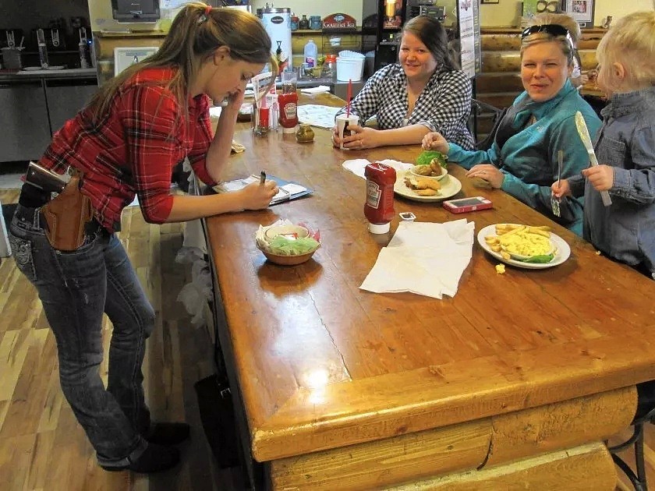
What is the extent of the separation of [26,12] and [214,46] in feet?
15.3

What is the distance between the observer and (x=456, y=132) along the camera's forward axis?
255 centimetres

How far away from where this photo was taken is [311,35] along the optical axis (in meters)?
5.22

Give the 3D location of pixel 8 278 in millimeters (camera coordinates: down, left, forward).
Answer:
(180, 1735, 3047)

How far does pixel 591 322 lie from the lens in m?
1.10

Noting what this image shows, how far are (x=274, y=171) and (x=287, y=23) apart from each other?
308 centimetres

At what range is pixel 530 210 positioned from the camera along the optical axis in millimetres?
1664

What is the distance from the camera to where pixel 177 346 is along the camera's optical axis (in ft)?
8.21

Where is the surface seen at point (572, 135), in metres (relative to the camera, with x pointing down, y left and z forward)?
(-0.36, -0.80, 1.84)

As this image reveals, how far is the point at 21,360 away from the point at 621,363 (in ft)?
7.49

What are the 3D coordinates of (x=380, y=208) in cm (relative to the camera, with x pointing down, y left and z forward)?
(-10, -14, 147)

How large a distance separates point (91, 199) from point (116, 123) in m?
0.19

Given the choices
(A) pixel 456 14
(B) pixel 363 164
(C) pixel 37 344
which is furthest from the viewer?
(A) pixel 456 14

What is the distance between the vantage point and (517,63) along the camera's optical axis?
533cm

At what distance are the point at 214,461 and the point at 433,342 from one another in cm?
116

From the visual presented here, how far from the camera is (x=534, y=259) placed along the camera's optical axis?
1.30 meters

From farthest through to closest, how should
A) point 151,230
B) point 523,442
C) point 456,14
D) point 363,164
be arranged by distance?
point 456,14 > point 151,230 > point 363,164 > point 523,442

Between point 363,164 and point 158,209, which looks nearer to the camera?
point 158,209

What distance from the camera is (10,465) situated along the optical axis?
1.83m

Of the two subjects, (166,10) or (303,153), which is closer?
(303,153)

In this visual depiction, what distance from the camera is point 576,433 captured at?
107 centimetres

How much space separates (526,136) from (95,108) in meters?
1.46
